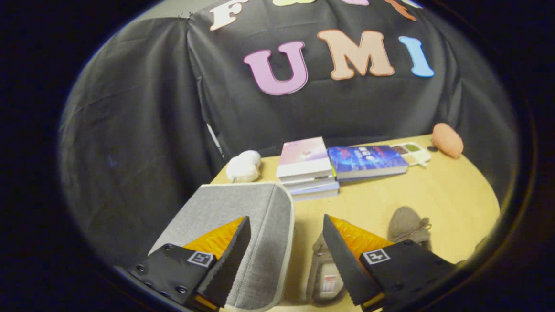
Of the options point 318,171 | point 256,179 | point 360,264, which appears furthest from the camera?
point 256,179

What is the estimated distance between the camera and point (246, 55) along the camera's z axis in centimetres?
67.8

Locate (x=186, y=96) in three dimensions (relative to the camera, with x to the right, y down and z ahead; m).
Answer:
(-0.514, -0.380, 0.706)

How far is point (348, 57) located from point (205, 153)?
96.7cm

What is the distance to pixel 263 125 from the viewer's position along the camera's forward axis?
0.876 m

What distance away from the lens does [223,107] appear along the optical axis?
84.3cm

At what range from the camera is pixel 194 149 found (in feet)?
2.503

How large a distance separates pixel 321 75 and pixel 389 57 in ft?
1.383

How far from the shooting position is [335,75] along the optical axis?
2.121 ft

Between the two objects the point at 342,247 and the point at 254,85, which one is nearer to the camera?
the point at 342,247

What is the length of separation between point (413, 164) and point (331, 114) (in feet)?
1.644

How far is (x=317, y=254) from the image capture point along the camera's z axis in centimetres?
25.2

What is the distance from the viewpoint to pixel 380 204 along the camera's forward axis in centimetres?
34.1

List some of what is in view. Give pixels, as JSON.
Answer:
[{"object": "table", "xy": [440, 195]}]

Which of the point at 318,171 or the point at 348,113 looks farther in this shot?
the point at 348,113

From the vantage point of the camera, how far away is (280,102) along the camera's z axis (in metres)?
0.795

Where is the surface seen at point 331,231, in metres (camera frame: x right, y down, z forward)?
(0.045, 0.074, 0.113)

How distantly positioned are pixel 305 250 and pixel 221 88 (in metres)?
0.948
